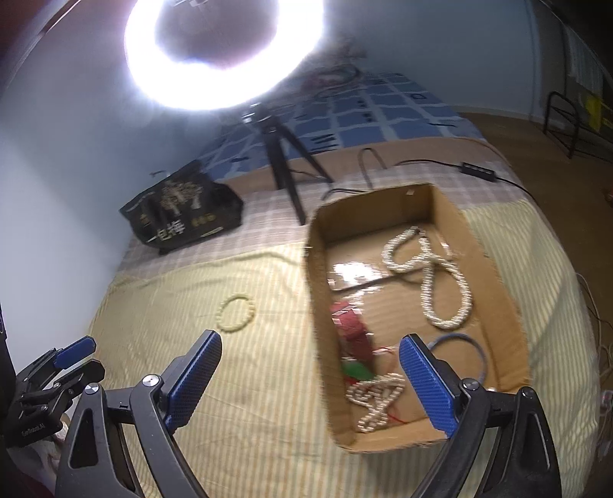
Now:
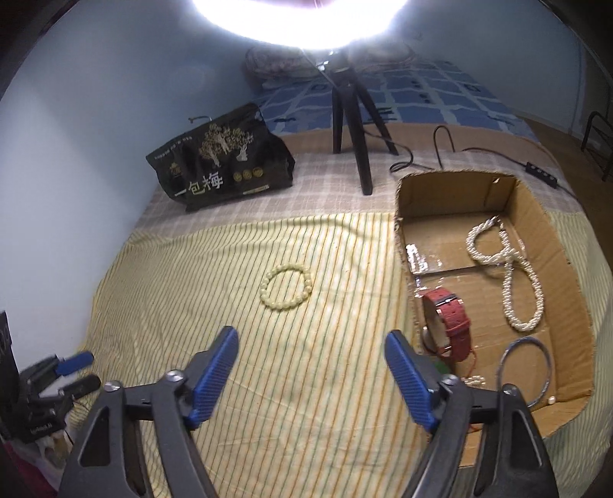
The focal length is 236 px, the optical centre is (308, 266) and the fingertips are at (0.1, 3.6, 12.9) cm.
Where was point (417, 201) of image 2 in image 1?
[334, 227]
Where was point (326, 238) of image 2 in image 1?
[265, 268]
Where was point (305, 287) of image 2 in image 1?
[249, 311]
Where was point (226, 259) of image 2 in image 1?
[191, 293]
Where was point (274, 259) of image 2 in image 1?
[226, 290]
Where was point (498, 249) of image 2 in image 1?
[419, 255]
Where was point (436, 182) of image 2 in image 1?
[348, 206]
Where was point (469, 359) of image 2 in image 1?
[385, 359]
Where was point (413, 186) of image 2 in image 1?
[327, 215]
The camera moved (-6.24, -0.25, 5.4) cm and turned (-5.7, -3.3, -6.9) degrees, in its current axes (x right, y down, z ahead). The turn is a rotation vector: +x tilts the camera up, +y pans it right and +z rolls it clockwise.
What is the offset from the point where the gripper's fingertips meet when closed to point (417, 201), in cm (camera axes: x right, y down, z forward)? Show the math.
Same point in image 1: (334, 227)
Lens distortion: too large to triangulate
Depth by eye ≈ 24.0 cm
Right of the camera ≈ 12.3 cm
Down from the camera ≈ -7.3 cm
From the fingertips = (right, down, depth) − fingertips = (12.3, -7.3, 24.0) − (0.1, 3.6, 12.9) = (12.2, -10.9, 11.1) cm
Between the fingers? no
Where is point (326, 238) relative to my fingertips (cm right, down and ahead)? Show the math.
Same point in image 1: (265, 268)
Lens distortion: small
With the camera's turn undone = (265, 268) rotated by (5.7, 3.3, 6.9) degrees = (280, 240)
Disparity in x = 280 − 326 = -46 px
Pixels from centre = 280 − 308 = -28 px
Depth = (focal length × move right − pixels from centre × move ahead) ÷ disparity = (236 × (-6.24) − (-28) × 5.4) ÷ (-46) = (-1472.64 − (-151.2)) ÷ (-46) = -1321.44 ÷ (-46) = 28.7 cm
Right of the camera = (x − centre x) × depth ÷ focal length = (326 − 308) × 28.7 ÷ 236 = 2.2 cm
Down from the camera = (y − centre y) × depth ÷ focal length = (238 − 266) × 28.7 ÷ 236 = -3.4 cm
From the fingertips = (right, down, depth) − fingertips = (2.2, -3.4, 28.7) − (0.1, 3.6, 12.9) = (2.1, -7.0, 15.8) cm
Between the fingers? no
